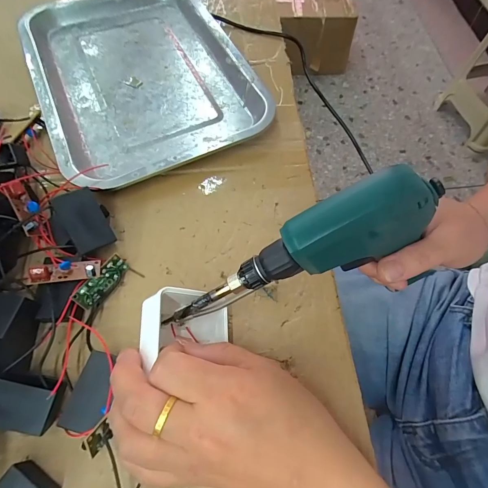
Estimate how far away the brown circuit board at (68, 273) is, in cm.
22.9
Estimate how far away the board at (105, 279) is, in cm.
24.4
